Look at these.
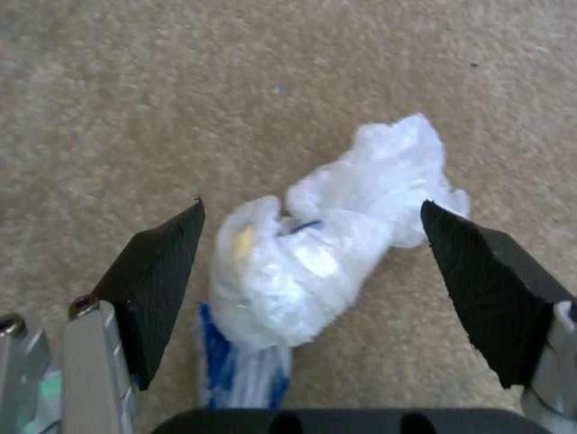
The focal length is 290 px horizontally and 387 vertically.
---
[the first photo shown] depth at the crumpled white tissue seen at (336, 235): 140 mm.
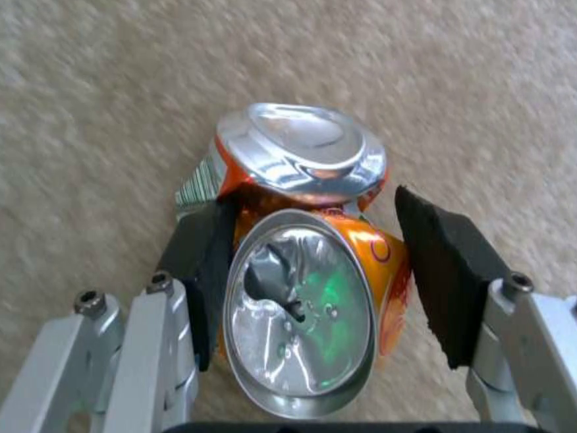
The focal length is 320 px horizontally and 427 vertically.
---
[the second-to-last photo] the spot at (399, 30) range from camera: 219 mm.
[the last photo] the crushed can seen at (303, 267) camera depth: 112 mm.
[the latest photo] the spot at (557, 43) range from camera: 223 mm.
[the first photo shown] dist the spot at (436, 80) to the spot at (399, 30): 41 mm.
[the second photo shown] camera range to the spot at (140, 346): 66 mm.
